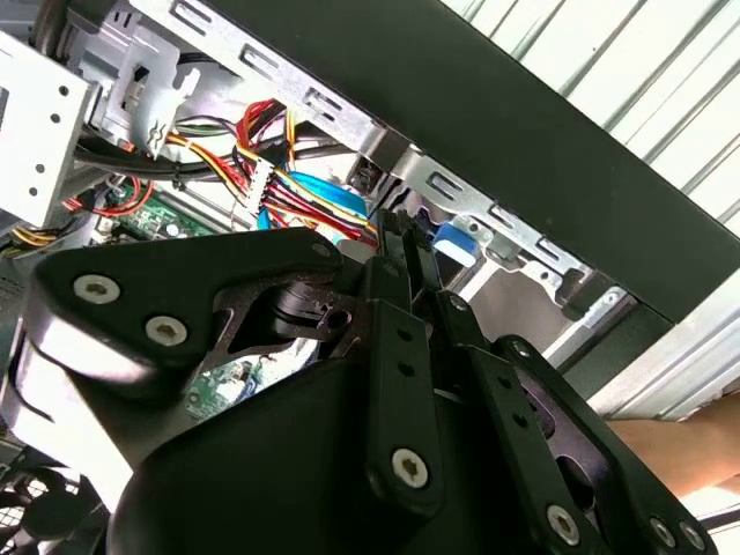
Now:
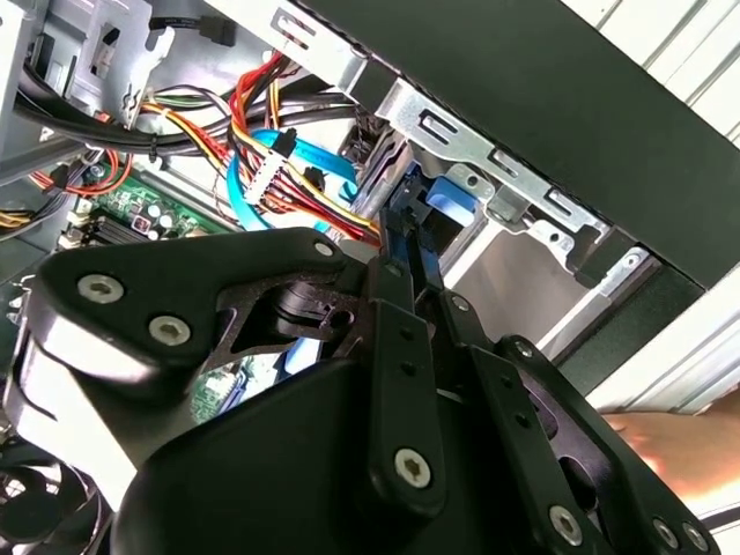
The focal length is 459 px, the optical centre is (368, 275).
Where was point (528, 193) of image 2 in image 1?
[522, 241]
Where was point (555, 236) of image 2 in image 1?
[545, 274]
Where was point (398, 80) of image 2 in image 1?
[410, 146]
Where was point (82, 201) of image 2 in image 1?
[104, 220]
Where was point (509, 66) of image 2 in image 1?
[507, 139]
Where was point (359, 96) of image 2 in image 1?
[376, 159]
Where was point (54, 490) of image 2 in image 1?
[73, 490]
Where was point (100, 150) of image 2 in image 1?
[123, 176]
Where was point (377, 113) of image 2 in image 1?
[392, 173]
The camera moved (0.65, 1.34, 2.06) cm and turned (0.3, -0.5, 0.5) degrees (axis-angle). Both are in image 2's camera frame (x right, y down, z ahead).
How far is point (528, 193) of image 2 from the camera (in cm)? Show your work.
Match in image 1: (522, 241)
Lens distortion: small
Without the rotation = (522, 241) rotated by (-0.3, 0.5, -0.5) degrees = (526, 242)
Shift in y = 242 - 193 = 49 px
Pixels from centre = 242 - 275 = -33 px
Depth = (focal length × move down - pixels from centre × move ahead) / shift = (459 × 1.34 - (-33) × 2.06) / 49 = (615.06 - (-67.98)) / 49 = 683.04 / 49 = 13.9 cm
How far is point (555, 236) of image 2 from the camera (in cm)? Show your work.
Match in image 1: (545, 274)
Lens distortion: small
Without the rotation = (545, 274) rotated by (-0.3, 0.5, -0.5) degrees = (550, 275)
Shift in y = 275 - 236 = 39 px
Pixels from centre = 275 - 275 = 0 px
Depth = (focal length × move down - pixels from centre × move ahead) / shift = (459 × 1.34 - 0 × 2.06) / 39 = (615.06 - 0) / 39 = 615.06 / 39 = 15.8 cm
